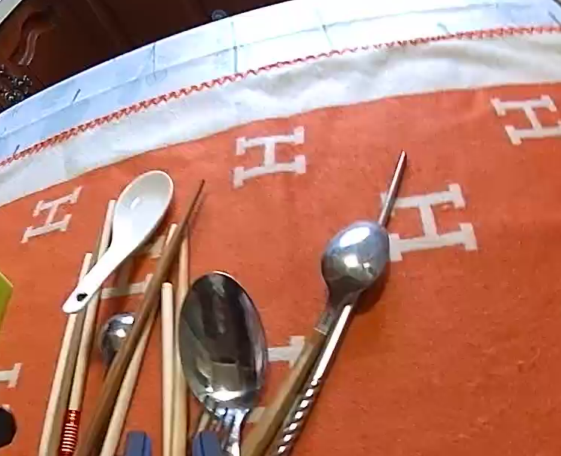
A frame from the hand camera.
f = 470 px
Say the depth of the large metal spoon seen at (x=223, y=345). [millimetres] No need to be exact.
194 millimeters
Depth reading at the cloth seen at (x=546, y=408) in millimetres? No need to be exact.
158 millimeters
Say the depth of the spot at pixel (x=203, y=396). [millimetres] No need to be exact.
187 millimeters
